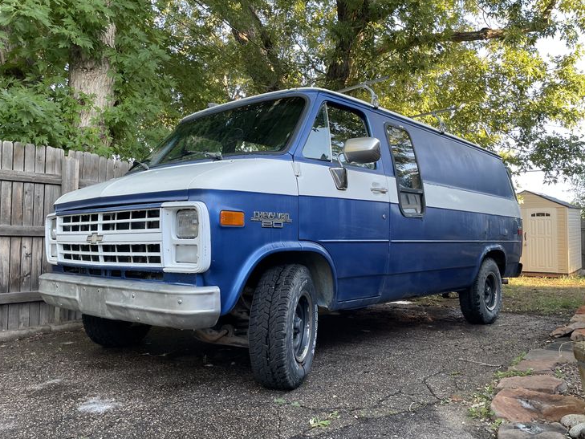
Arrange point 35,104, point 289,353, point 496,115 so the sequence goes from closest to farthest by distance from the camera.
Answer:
point 289,353, point 35,104, point 496,115

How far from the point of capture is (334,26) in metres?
9.06

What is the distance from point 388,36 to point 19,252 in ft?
24.0

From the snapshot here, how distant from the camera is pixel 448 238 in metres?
5.62

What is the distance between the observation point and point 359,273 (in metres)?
4.35

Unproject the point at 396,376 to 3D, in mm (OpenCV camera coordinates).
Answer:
(834, 1257, 4035)

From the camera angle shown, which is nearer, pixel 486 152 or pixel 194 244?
pixel 194 244

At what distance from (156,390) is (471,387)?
2.32 meters

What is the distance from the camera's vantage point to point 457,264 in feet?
19.2

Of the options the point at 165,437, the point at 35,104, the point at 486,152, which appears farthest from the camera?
the point at 486,152

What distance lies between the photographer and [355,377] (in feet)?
13.1

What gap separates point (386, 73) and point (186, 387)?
7.94 metres

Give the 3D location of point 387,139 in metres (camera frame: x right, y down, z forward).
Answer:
(0.93, -0.78, 4.96)

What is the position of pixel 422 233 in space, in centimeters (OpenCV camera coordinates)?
(133, 14, 516)

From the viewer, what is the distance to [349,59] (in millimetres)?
9807

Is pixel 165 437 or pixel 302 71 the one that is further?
pixel 302 71

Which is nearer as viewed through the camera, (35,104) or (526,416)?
(526,416)

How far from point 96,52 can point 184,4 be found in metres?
8.10

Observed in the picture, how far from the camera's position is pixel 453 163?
609 cm

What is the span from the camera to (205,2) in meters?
10.4

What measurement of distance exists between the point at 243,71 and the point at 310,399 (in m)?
8.86

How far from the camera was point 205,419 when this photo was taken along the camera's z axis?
3102mm

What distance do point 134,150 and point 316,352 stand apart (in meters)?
3.98
